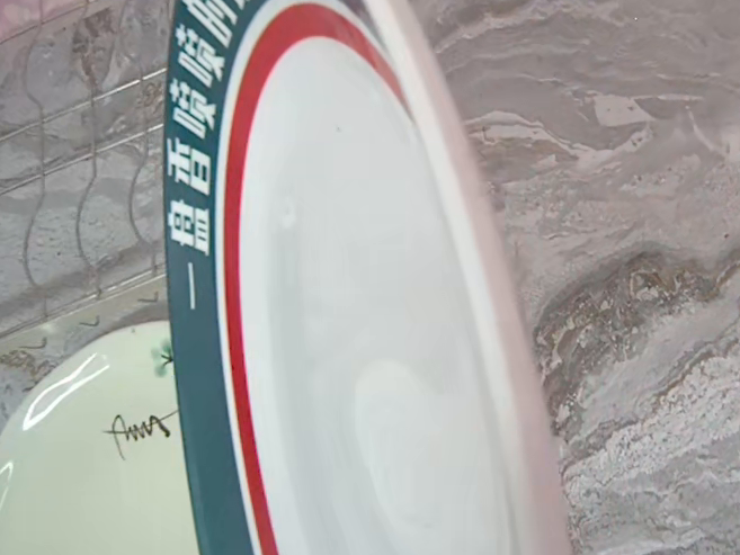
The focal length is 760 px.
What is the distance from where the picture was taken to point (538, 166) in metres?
0.432

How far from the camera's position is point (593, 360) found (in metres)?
0.389

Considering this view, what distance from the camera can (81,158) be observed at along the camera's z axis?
1.898 feet

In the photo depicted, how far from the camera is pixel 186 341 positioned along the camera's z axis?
0.242 meters

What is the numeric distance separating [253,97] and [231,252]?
0.049 m

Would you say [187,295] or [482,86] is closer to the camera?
[187,295]

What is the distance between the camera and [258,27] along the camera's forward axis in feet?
0.558

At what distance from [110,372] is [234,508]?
284 millimetres

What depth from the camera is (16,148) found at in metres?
0.607

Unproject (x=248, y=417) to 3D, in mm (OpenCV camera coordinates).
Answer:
(-30, 35, 230)

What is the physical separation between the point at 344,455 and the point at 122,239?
379 mm

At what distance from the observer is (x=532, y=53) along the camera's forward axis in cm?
45.6

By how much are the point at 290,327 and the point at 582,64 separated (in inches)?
11.87

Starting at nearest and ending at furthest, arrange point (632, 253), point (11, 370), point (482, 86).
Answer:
point (632, 253)
point (482, 86)
point (11, 370)

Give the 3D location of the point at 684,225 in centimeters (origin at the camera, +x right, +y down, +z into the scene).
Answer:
(17.2, -2.6, 38.6)

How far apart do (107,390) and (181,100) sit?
318 mm

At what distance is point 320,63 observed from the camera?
0.534ft

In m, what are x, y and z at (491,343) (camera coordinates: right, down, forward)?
(0.013, 0.006, 0.077)

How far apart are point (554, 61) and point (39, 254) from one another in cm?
35.8

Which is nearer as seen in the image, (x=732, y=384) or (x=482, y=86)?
(x=732, y=384)

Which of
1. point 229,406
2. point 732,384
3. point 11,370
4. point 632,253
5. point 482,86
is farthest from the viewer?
point 11,370

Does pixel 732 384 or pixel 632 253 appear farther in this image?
pixel 632 253

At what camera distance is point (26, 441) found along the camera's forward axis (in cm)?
50.3
